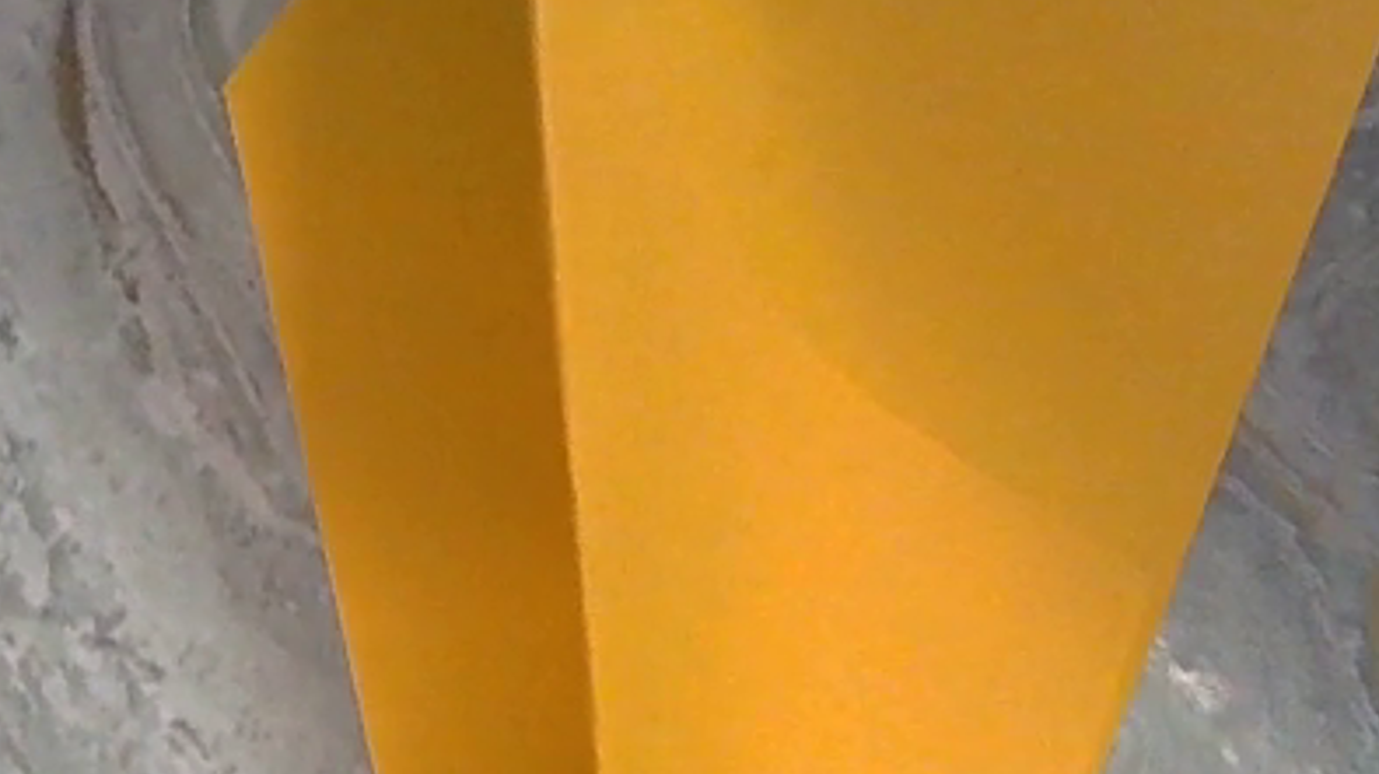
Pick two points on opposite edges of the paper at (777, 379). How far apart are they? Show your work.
Physical size ≈ 9.3 cm
Opposite edges: (249, 172), (1187, 541)
Apparent size = √((1187 − 249)² + (541 − 172)²) = 1008 px
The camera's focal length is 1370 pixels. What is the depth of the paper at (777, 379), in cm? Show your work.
Depth = focal length × physical size ÷ apparent size = 1370 × 9.3 ÷ 1008 = 12.6 cm
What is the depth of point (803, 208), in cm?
13.0
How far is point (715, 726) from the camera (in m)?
0.109
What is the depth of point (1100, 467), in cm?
12.6
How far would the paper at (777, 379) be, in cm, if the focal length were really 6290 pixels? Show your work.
Depth = focal length × physical size ÷ apparent size = 6290 × 9.3 ÷ 1008 = 58.0 cm
